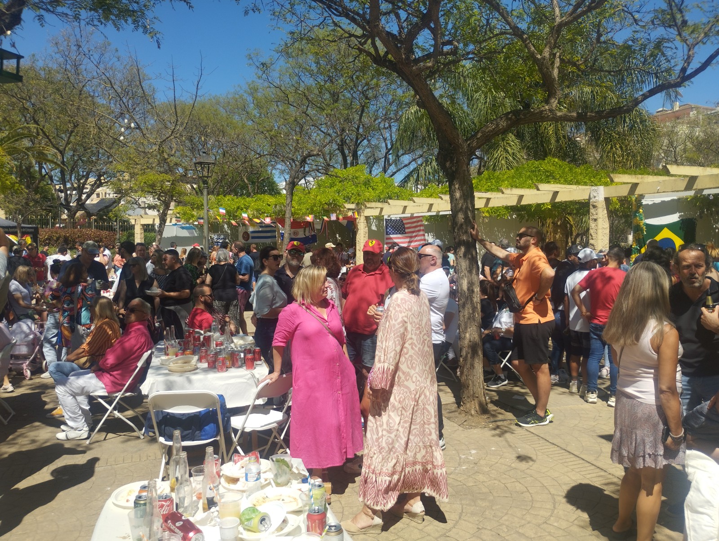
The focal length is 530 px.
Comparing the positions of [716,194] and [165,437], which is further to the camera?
[716,194]

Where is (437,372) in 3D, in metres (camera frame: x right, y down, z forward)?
(1.13, 1.48, 7.74)

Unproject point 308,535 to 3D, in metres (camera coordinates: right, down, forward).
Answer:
(-0.22, 1.13, 2.28)

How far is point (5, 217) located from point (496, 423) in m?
46.9

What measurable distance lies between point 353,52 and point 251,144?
12978mm

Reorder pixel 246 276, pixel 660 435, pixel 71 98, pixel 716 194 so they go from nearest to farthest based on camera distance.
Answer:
pixel 660 435 < pixel 246 276 < pixel 716 194 < pixel 71 98

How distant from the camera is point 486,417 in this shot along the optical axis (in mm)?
5492

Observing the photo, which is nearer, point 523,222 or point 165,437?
point 165,437

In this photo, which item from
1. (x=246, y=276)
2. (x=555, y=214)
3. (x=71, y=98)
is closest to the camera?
(x=246, y=276)

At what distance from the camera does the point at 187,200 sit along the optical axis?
2209 centimetres

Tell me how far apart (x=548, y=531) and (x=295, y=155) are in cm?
1995

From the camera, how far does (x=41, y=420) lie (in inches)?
226

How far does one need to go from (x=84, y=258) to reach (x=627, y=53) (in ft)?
24.7

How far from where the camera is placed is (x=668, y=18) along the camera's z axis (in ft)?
20.0

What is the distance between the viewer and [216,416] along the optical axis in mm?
4078

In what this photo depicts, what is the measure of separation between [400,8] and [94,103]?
2043 cm

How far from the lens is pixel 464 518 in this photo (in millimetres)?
3646

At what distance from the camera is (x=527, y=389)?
670cm

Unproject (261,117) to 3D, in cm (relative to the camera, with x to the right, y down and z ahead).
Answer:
(-464, -722, 2528)

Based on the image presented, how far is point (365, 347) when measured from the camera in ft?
16.3

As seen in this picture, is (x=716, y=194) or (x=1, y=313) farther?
(x=716, y=194)

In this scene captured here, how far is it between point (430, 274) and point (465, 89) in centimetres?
976

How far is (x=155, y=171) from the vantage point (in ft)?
64.0
